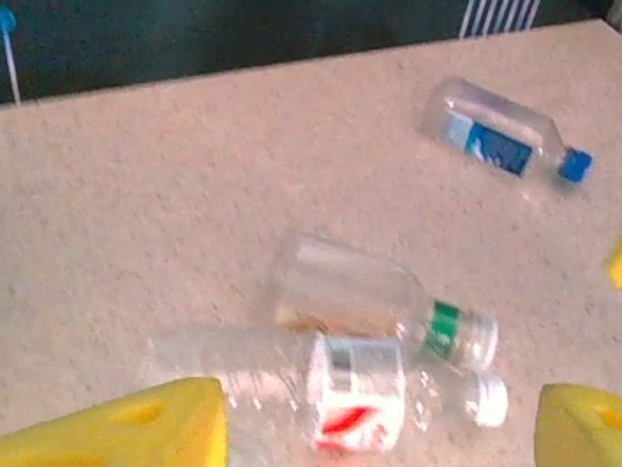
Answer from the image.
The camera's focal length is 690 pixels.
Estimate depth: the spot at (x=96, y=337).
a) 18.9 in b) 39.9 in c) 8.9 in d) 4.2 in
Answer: a
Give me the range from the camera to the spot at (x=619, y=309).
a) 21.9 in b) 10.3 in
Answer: a
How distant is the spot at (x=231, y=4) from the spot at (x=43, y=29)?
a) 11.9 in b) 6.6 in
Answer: b
